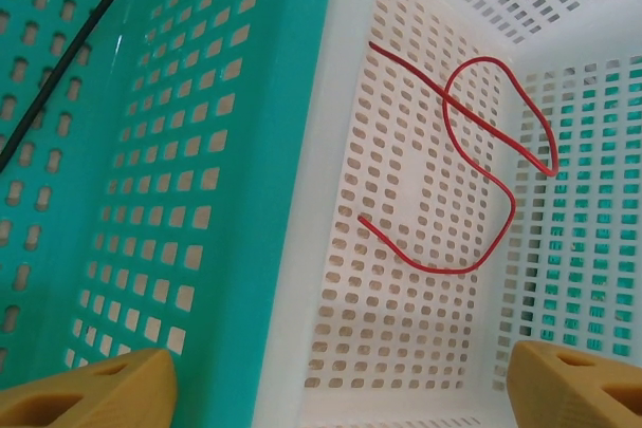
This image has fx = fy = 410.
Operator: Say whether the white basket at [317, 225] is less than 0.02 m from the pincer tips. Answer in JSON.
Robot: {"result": false}
